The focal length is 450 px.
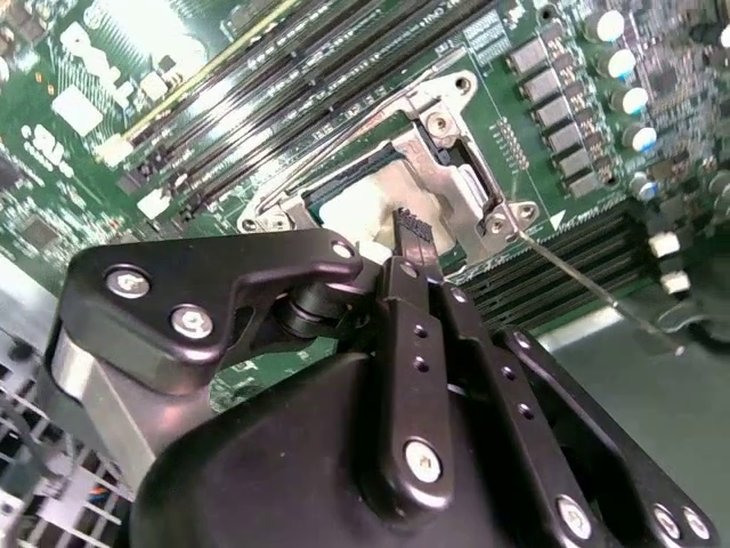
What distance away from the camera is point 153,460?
0.061m

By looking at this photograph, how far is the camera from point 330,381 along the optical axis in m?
0.079

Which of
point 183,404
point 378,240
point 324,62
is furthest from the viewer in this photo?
point 378,240

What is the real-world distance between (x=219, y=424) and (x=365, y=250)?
0.081 m

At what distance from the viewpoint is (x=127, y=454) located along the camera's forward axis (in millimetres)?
65

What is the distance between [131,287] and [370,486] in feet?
0.155

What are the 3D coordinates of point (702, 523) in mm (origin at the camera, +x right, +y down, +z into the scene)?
(64, 48, 85)

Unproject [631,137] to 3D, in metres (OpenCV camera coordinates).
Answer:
(0.093, -0.046, 0.155)

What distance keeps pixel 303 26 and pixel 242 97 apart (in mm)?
30

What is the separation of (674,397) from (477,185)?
106 millimetres

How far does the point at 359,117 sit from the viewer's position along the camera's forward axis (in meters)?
0.156

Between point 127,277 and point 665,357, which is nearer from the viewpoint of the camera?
point 127,277

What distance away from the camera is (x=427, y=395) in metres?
0.077

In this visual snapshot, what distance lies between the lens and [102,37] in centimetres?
14.3

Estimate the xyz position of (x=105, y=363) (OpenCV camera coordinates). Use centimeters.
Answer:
(-4.0, 1.4, 6.9)

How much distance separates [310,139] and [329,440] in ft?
0.384

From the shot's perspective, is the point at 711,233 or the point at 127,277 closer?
the point at 127,277

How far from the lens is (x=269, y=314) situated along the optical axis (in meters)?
0.112

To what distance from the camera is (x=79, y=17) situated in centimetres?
14.0

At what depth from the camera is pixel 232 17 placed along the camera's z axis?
140 millimetres

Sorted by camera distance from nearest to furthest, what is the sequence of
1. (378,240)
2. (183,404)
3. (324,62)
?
(183,404), (324,62), (378,240)

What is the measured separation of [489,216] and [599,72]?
59 millimetres
